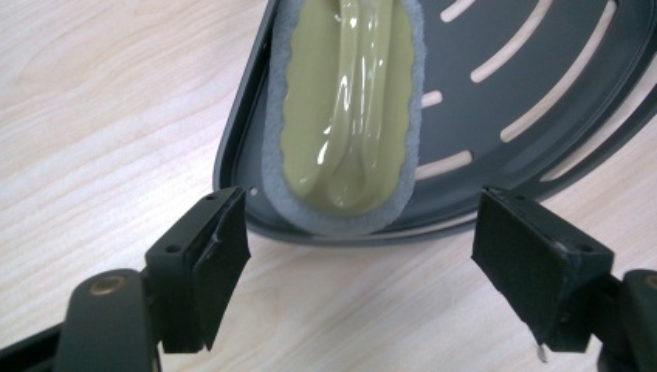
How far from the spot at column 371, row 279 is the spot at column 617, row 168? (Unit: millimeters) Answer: Approx. 173 mm
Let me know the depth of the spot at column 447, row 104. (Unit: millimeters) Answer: Approx. 199 mm
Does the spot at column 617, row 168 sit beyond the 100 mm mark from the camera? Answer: Yep
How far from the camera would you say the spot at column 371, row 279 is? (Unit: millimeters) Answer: Approx. 195 mm
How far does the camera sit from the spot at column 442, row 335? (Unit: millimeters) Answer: Approx. 200 mm
